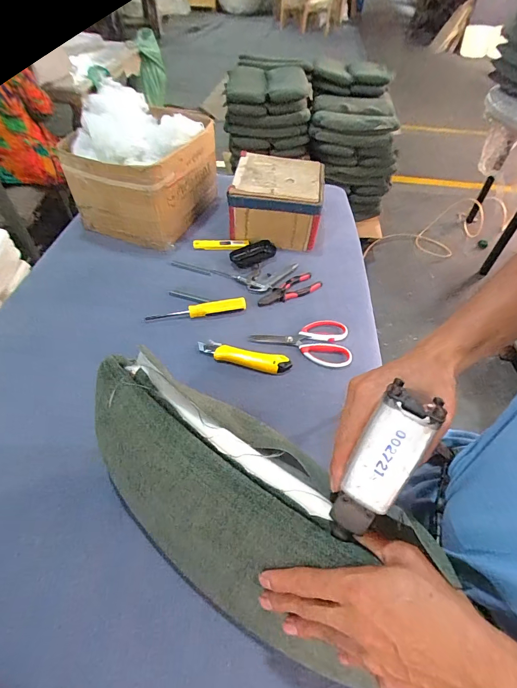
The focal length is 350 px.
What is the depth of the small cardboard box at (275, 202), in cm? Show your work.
Opposite edges: (280, 157), (280, 249)
Physical size across the line of sight ≈ 23.5 cm
Size in pixels = 249 - 157 = 92 px
Depth = focal length * physical size / size in pixels = 350 * 23.5 / 92 = 89.4 cm
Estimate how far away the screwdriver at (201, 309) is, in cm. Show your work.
Opposite edges: (144, 319), (246, 303)
Physical size across the line of sight ≈ 20.6 cm
Size in pixels = sqrt((246 - 144)^2 + (319 - 303)^2) = 103 px
Depth = focal length * physical size / size in pixels = 350 * 20.6 / 103 = 70.0 cm
